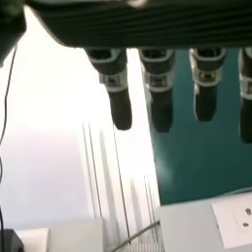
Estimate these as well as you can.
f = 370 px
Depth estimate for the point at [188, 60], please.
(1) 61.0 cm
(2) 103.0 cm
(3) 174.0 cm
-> 1
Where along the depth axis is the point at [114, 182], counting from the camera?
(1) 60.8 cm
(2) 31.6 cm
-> 1
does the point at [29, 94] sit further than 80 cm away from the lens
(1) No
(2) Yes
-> 1
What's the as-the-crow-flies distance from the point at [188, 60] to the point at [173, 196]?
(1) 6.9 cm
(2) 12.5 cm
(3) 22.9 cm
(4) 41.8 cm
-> 3
